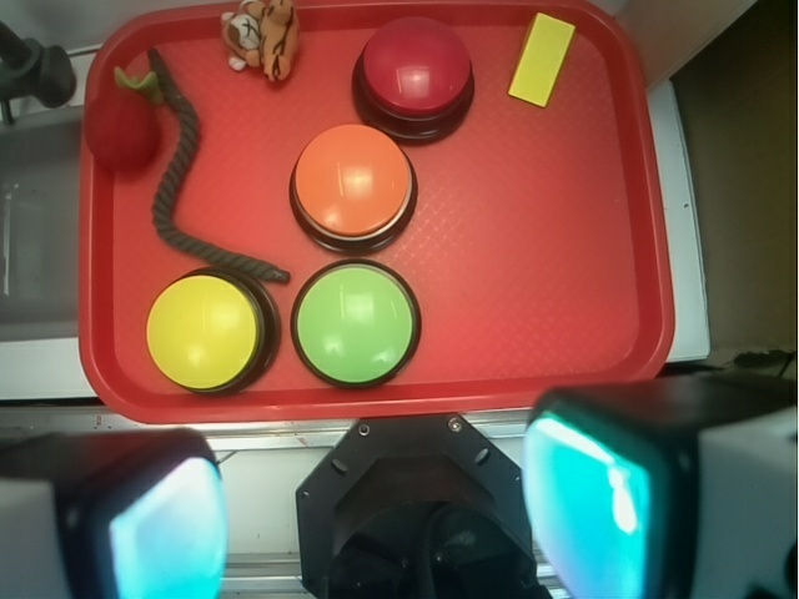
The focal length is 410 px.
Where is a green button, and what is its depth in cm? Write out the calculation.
Position in the image: (355, 323)
Opposite edges: (292, 323), (418, 323)
Span in pixels = 418 - 292 = 126 px
Actual span: about 7.8 cm
Depth = focal length * actual span / span in pixels = 410 * 7.8 / 126 = 25.4 cm
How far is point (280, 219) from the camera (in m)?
0.29
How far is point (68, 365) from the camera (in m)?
0.28
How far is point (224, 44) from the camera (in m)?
0.29
